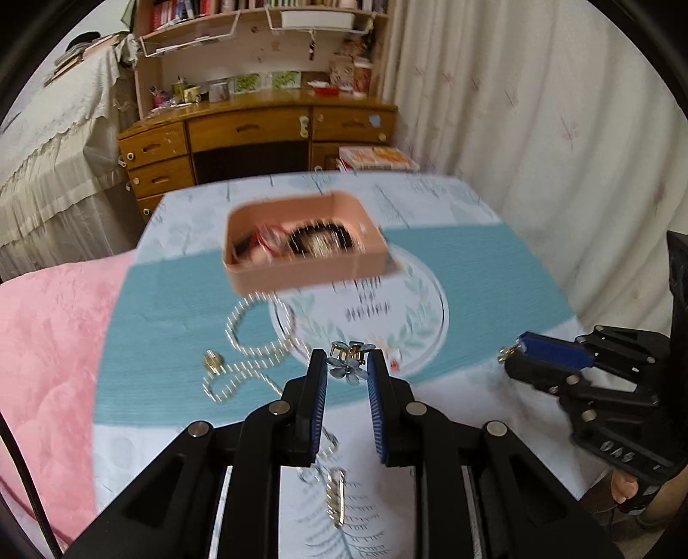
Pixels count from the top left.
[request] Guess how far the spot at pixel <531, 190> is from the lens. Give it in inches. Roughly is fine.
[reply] 16 inches
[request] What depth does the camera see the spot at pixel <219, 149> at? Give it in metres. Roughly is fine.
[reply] 0.92 metres
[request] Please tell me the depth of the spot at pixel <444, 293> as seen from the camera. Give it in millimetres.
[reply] 314 millimetres
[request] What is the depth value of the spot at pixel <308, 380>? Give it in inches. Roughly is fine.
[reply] 4 inches
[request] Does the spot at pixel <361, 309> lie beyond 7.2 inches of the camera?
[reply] Yes
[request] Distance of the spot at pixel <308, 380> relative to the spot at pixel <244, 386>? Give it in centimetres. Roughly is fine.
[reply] 16 centimetres
